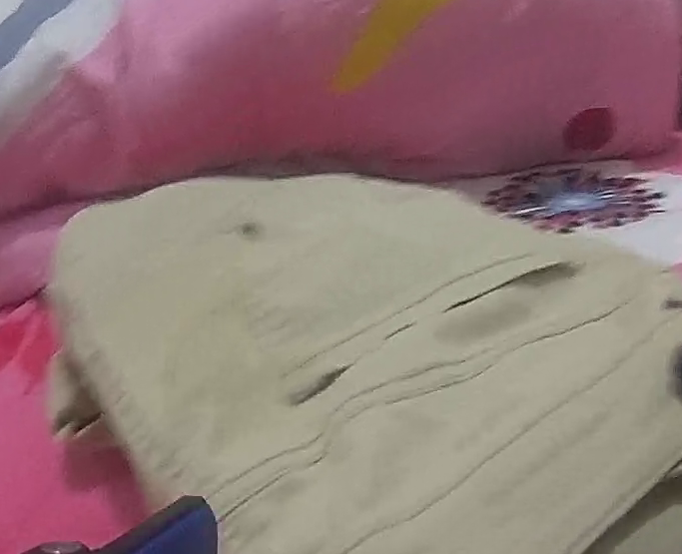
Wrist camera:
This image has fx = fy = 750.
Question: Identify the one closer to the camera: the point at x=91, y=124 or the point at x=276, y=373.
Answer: point at x=276, y=373

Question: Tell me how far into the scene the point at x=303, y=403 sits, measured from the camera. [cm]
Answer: 21.3

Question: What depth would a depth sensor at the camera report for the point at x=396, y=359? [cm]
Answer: 21.6

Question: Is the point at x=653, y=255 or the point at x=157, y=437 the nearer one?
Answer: point at x=157, y=437

